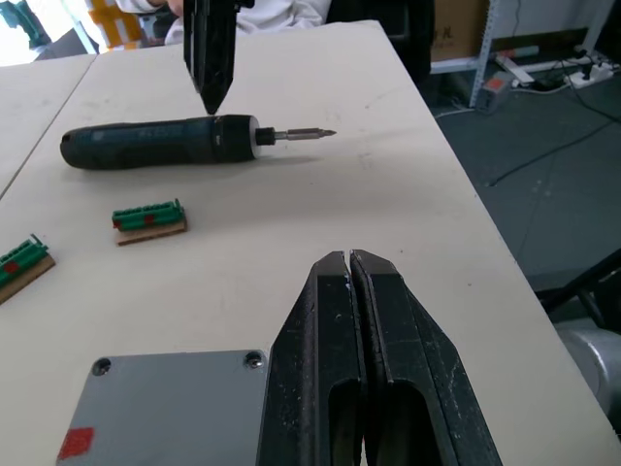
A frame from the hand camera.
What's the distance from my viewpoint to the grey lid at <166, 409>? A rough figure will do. About 14cm from the camera.
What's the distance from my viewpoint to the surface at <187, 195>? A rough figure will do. About 30cm from the camera.
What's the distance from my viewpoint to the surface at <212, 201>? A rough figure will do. About 30cm from the camera.
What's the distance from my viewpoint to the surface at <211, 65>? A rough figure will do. About 26cm from the camera.
